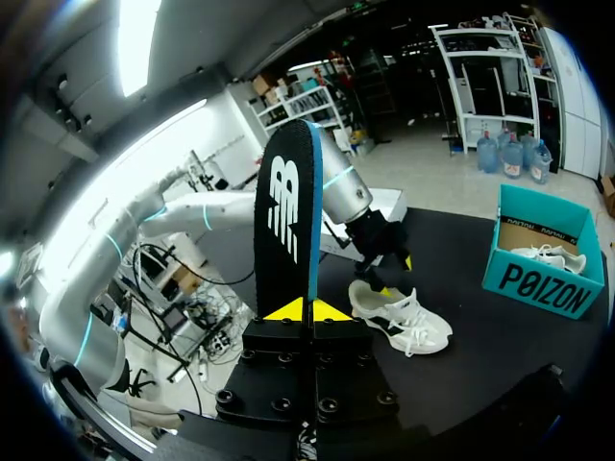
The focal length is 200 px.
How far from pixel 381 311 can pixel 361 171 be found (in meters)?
2.808

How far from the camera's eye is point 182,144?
3685 millimetres

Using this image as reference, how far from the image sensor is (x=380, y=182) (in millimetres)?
2483

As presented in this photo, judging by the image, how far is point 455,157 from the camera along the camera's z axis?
2.157 m

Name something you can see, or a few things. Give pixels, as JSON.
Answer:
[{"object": "insole", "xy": [286, 222]}]

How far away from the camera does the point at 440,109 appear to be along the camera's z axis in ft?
11.941

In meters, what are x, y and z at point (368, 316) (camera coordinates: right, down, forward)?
(0.136, 0.208, 0.427)

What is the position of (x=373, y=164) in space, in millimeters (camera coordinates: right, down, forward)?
(987, -962, 2958)

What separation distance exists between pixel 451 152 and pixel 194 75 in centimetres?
553.7

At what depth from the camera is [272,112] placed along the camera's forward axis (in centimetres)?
443.3

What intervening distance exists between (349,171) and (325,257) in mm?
459

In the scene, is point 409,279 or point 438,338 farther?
point 409,279

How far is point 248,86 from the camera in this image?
4260 mm

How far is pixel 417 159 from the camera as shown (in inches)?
98.87

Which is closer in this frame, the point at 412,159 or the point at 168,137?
the point at 412,159

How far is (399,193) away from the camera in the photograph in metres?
0.709

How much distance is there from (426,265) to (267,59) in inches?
197.71

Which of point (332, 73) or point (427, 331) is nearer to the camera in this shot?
point (427, 331)
